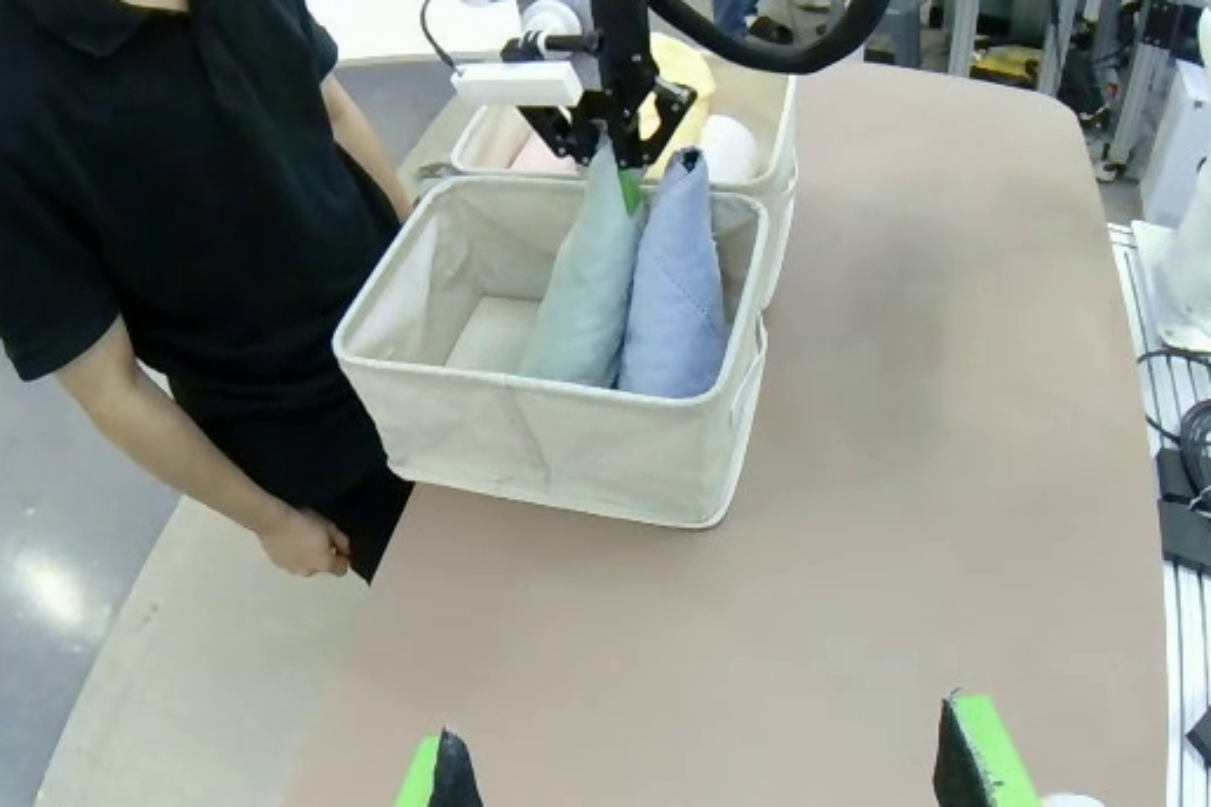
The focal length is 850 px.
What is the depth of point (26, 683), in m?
1.59
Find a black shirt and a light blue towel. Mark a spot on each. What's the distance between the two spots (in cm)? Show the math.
Black shirt: at (141, 167), depth: about 54.8 cm
Light blue towel: at (679, 331), depth: about 58.9 cm
Gap in the image plane: about 43.0 cm
Depth gap = 58.9 - 54.8 = 4.1 cm
Straight-line distance = sqrt(gap in the image plane^2 + depth gap^2) = sqrt(43.0^2 + 4.1^2) = 43.2 cm
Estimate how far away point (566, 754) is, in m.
0.54
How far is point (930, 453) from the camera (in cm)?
64.3
